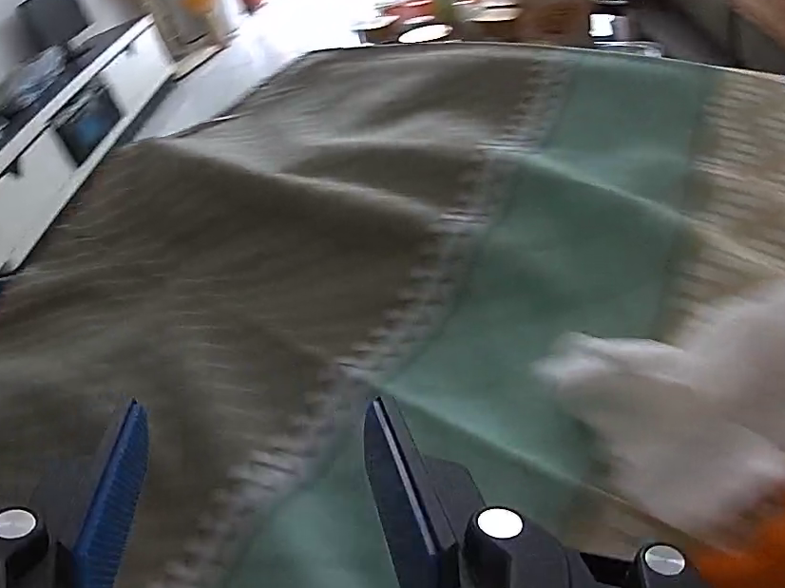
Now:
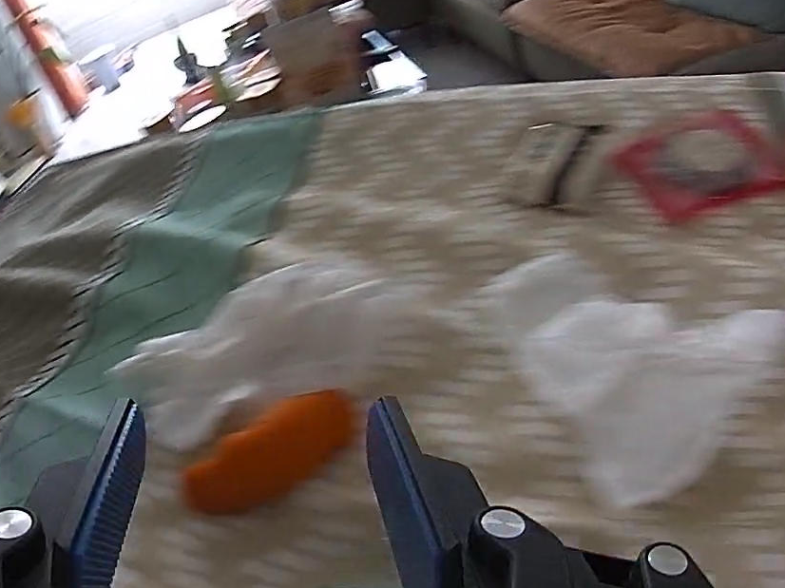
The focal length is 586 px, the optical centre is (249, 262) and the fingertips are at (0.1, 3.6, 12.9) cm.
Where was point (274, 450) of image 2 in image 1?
out of view
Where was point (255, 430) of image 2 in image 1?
out of view
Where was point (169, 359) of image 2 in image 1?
[658, 385]
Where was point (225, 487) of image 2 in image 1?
[759, 583]
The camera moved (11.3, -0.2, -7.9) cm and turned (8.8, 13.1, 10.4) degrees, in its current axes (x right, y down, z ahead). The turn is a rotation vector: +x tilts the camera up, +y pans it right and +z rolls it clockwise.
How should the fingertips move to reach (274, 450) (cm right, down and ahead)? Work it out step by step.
Match in image 1: out of view, so can't triangulate
Depth by eye ~ 17.6 cm
Right of the camera ~ 0.8 cm
Down from the camera ~ 5.9 cm
From the fingertips = (right, down, depth) - fingertips = (0.8, 5.9, 17.6) - (0.1, 3.6, 12.9) = (0.7, 2.3, 4.7) cm
If I closed now, would that point be between the fingertips? no
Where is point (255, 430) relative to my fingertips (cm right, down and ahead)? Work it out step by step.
Match in image 1: out of view, so can't triangulate
Depth by eye ~ 17.9 cm
Right of the camera ~ 0.2 cm
Down from the camera ~ 5.3 cm
From the fingertips = (right, down, depth) - fingertips = (0.2, 5.3, 17.9) - (0.1, 3.6, 12.9) = (0.1, 1.7, 5.0) cm
If I closed now, would that point be between the fingertips? no
